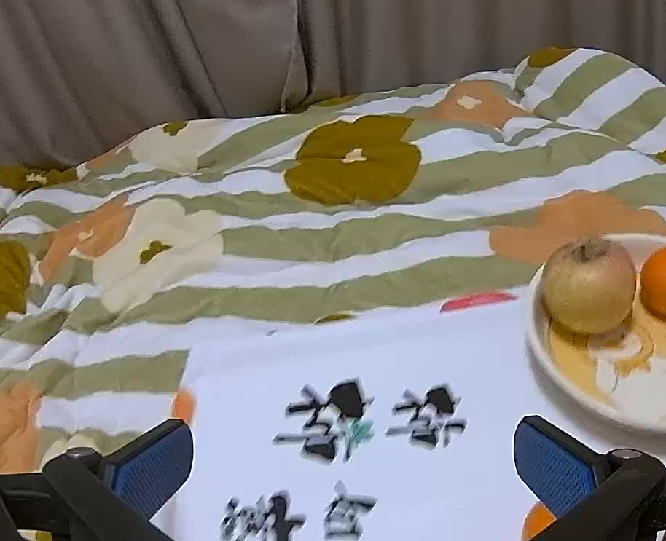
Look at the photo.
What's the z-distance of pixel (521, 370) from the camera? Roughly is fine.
Roughly 38 centimetres
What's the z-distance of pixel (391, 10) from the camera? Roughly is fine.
Roughly 124 centimetres
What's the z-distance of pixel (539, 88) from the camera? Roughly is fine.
Roughly 114 centimetres
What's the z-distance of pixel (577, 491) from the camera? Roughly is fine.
Roughly 10 centimetres
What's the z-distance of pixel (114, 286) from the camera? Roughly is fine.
Roughly 89 centimetres
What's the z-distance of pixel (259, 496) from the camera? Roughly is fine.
Roughly 34 centimetres
